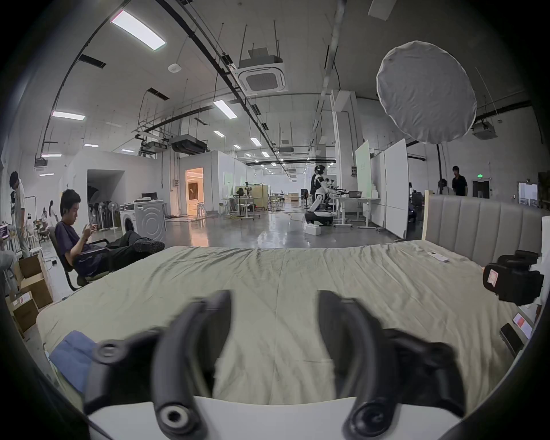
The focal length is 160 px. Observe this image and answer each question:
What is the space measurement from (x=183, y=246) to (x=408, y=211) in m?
3.099

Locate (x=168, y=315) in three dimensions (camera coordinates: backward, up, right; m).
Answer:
(-0.380, -0.295, -0.331)

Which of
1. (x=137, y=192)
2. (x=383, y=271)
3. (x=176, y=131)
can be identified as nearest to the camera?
(x=383, y=271)

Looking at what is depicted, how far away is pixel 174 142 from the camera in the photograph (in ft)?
17.724

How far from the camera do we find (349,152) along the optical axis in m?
5.329

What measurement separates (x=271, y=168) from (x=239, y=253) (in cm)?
713.1

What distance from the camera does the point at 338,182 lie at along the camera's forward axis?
5.800 meters

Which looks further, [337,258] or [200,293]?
[337,258]

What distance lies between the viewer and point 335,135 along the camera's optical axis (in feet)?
18.197

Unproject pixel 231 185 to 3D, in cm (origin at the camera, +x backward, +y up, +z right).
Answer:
(-777.4, 173.1, -217.3)

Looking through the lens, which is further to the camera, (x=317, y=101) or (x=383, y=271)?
(x=317, y=101)

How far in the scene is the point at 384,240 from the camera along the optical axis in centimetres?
254.2

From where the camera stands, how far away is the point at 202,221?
567.2 cm

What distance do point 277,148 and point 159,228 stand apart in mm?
7107

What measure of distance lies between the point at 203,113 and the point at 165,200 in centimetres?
422.0

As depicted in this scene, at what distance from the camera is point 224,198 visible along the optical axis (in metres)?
7.053

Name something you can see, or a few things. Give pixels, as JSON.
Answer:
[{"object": "chair", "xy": [60, 248]}]

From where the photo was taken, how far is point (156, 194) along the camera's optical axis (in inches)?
238.35
